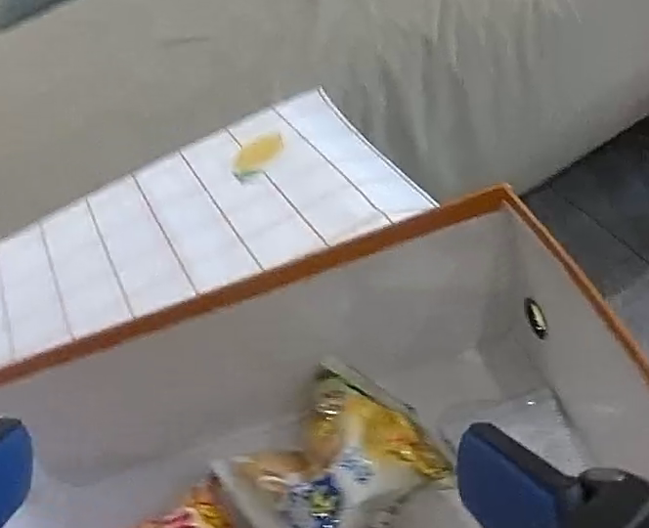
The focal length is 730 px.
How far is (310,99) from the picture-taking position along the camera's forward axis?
0.69 metres

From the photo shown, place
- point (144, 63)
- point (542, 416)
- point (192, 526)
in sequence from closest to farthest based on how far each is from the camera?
point (192, 526) < point (542, 416) < point (144, 63)

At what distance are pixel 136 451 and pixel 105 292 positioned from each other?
0.588ft

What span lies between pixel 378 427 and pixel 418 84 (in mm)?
524

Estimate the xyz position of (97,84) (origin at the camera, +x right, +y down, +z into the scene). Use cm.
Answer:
(-25.7, -20.6, 79.1)

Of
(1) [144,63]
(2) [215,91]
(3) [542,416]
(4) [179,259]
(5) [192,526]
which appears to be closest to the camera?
(5) [192,526]

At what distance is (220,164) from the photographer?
0.64 m

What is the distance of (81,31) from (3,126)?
0.21m

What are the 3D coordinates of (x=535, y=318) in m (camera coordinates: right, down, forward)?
(0.113, 0.029, 0.381)

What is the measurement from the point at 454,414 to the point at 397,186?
0.23 meters

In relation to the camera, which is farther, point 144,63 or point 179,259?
point 144,63

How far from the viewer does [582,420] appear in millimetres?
357

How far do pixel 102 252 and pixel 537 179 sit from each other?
1.886 feet

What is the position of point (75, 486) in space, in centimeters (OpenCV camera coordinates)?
(-14.8, 13.5, 40.9)

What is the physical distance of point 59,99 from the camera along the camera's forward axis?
2.597ft

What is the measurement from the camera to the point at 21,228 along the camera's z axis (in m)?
0.65

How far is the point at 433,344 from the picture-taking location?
412 millimetres

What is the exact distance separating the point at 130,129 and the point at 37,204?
0.401 feet

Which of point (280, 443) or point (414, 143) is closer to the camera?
point (280, 443)

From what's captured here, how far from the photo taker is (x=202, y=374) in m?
0.37

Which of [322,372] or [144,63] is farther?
[144,63]

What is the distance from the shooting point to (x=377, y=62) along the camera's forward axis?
0.76 meters

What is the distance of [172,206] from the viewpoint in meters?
0.61
